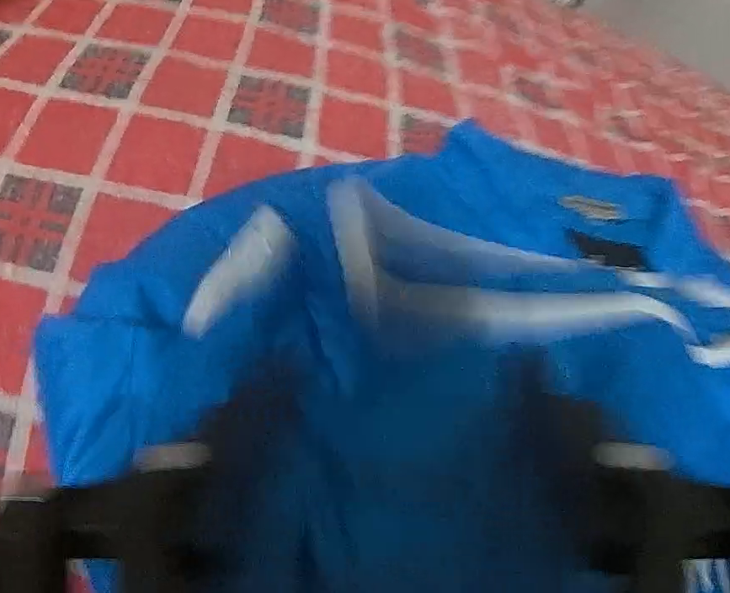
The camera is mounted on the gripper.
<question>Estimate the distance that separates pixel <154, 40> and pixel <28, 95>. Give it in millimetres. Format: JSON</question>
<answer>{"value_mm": 83}</answer>
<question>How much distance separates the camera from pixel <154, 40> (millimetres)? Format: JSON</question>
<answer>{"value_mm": 254}</answer>
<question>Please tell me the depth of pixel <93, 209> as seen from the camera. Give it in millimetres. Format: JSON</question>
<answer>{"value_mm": 196}</answer>
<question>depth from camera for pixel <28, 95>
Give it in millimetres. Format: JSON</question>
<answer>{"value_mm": 208}</answer>
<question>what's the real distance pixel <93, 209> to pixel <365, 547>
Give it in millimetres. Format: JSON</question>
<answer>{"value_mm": 168}</answer>
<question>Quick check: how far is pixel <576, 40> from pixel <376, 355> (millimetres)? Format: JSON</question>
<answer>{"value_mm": 440}</answer>
